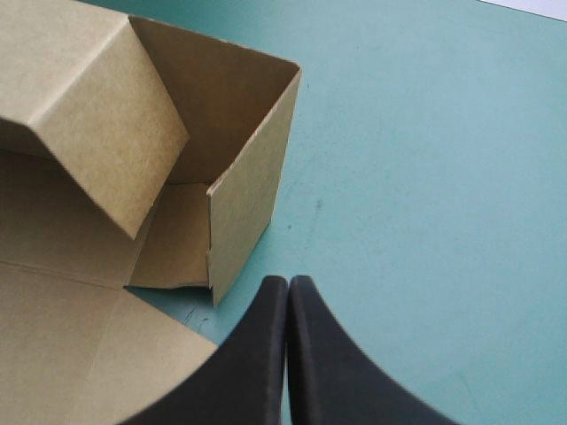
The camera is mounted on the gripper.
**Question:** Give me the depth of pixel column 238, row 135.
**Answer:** About 323 mm.

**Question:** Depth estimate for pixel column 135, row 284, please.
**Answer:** About 365 mm.

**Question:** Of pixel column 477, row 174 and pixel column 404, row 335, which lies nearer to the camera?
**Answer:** Pixel column 404, row 335.

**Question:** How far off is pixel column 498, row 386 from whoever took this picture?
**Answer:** About 359 mm.

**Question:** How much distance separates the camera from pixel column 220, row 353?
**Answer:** About 80 mm.

